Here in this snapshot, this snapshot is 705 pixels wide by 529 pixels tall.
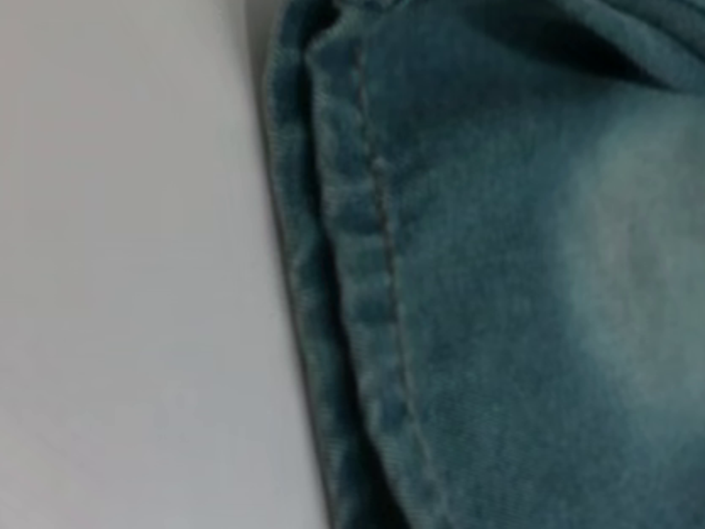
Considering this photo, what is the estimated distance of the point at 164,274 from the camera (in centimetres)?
14.9

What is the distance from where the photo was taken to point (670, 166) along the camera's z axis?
0.280 m

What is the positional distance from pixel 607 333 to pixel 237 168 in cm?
11.4

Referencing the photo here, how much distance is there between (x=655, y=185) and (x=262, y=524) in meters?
0.160

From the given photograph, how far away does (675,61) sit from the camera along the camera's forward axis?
244mm

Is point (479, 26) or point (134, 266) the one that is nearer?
point (134, 266)

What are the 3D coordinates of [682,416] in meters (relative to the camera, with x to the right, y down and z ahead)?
(0.083, 0.038, 0.264)

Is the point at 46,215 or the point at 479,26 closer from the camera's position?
the point at 46,215

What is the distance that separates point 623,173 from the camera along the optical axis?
0.848 ft

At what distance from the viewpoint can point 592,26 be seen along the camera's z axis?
213 mm

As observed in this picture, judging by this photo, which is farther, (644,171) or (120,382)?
(644,171)

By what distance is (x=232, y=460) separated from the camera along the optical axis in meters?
0.153

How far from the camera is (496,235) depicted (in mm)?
210

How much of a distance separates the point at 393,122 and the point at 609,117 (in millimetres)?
88

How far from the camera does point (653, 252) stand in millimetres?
266

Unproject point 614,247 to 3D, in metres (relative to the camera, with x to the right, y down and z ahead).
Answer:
(0.062, -0.004, 0.250)

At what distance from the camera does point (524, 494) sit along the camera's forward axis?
0.671 feet

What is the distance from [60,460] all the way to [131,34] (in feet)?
0.207

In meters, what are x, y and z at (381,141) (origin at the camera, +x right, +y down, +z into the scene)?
(0.005, -0.022, 0.184)

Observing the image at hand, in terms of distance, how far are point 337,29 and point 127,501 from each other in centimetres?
8.4

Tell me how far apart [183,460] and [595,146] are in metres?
0.143
